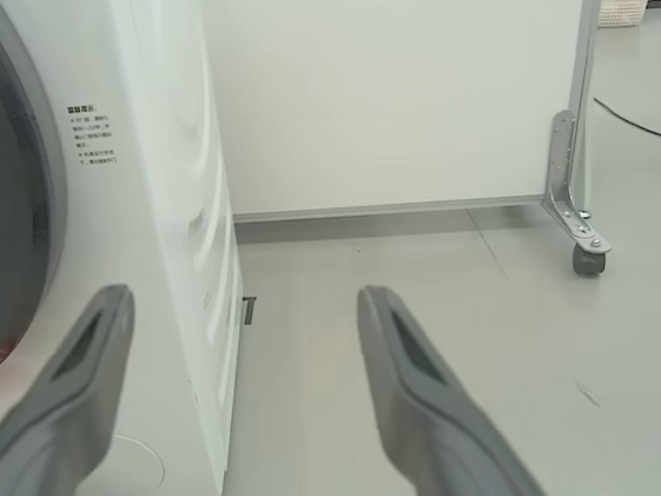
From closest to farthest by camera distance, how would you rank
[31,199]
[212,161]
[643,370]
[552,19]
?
1. [31,199]
2. [212,161]
3. [643,370]
4. [552,19]

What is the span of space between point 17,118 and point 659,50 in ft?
7.37

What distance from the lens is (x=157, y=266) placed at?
447mm

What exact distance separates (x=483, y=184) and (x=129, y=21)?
0.81 m

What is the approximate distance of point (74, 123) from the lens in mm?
380

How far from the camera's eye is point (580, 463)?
686 millimetres

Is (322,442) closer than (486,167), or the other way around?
(322,442)

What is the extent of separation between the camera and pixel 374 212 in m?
1.12

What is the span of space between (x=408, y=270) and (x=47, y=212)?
0.74 m

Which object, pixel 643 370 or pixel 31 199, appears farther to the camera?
pixel 643 370

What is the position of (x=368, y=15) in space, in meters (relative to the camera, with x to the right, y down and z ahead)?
(0.053, -0.353, 0.914)

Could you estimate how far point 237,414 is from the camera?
29.31 inches

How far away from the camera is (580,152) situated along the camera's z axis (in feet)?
3.50

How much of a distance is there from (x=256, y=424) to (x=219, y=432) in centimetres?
12.9

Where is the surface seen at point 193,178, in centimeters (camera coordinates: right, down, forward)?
(-13.8, -7.1, 57.7)

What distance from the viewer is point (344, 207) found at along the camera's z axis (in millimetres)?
1101

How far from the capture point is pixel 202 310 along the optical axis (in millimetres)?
559

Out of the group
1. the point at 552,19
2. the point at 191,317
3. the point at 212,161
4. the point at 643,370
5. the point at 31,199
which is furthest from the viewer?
the point at 552,19

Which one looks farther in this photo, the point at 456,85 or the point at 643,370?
the point at 456,85

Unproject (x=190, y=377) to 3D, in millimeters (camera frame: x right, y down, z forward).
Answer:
(-125, 116, 510)

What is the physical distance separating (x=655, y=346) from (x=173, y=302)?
672 mm

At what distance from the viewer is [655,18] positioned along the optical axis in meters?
2.51

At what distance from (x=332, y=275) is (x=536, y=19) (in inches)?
19.64
